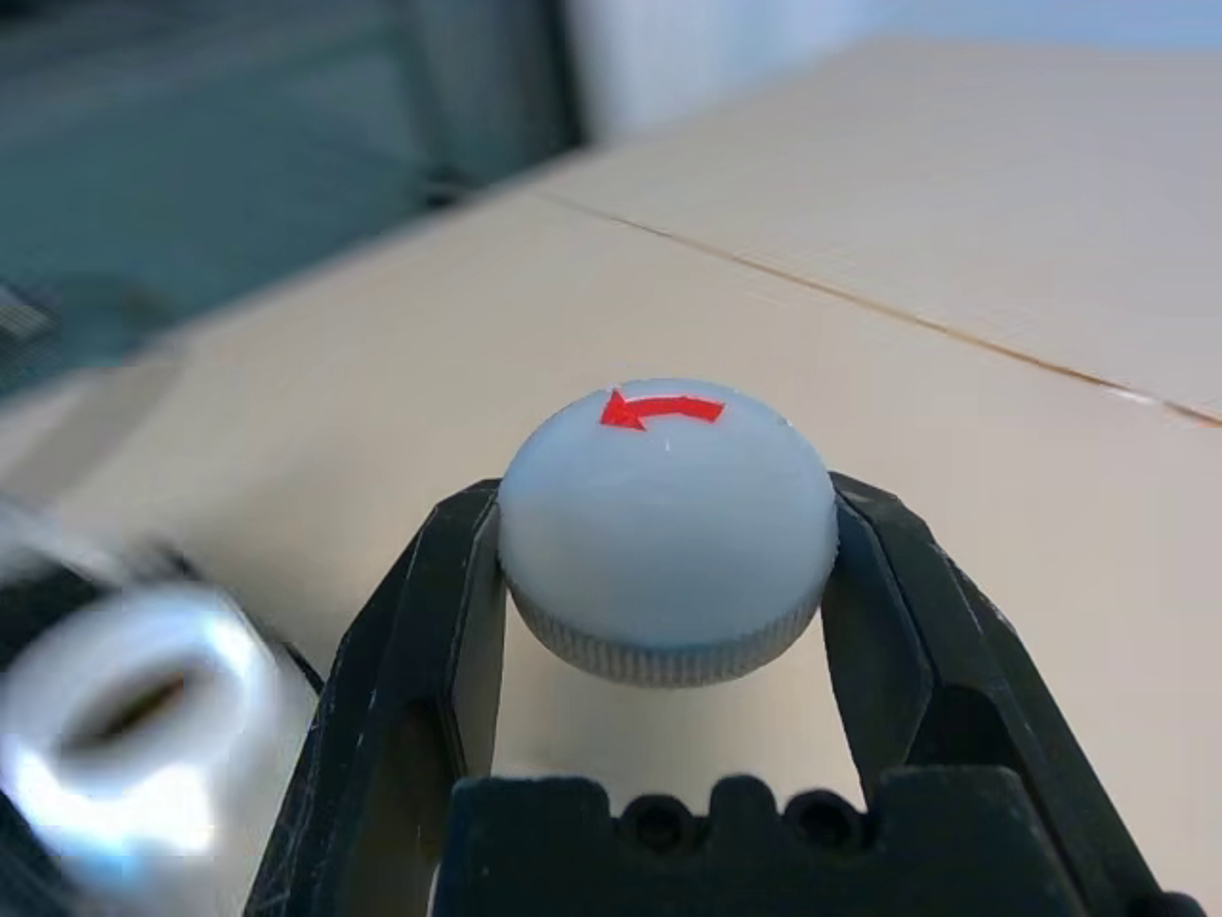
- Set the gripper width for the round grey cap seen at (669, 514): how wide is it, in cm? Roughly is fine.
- Roughly 5 centimetres.
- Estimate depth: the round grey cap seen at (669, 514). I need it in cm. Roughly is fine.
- Roughly 11 centimetres.
